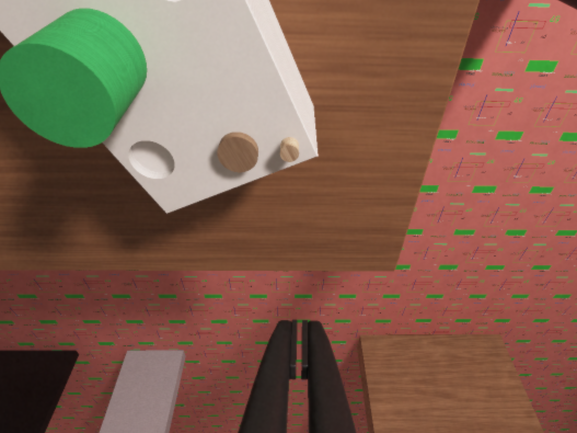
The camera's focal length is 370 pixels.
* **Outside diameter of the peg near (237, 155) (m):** 0.024m
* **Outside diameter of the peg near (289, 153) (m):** 0.011m
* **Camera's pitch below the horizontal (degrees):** 49 deg
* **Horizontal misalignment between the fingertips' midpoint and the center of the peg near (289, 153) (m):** 0.028m
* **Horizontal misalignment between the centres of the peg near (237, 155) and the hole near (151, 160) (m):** 0.055m
